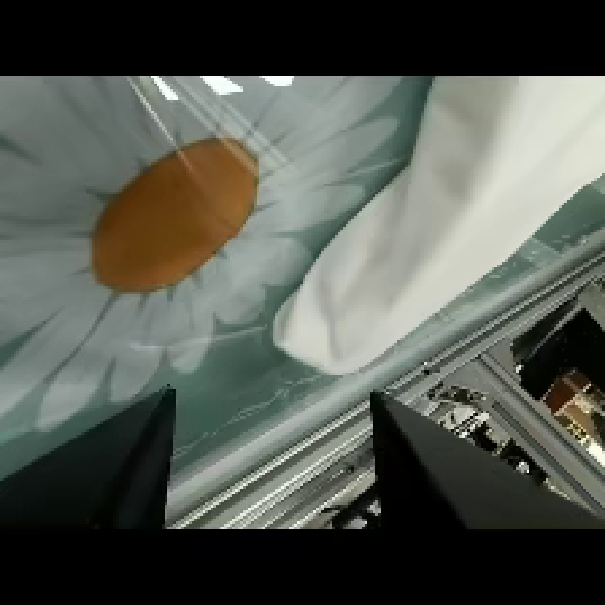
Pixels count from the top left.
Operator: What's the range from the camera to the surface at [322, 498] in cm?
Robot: Its depth is about 47.2 centimeters.
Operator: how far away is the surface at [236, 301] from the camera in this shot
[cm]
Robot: Around 17.6 centimeters.
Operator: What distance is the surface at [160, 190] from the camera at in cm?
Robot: Around 12.4 centimeters.
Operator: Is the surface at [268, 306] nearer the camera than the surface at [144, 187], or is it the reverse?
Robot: The closer one is the surface at [144, 187].
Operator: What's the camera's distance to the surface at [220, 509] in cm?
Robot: 30.2 centimeters from the camera.
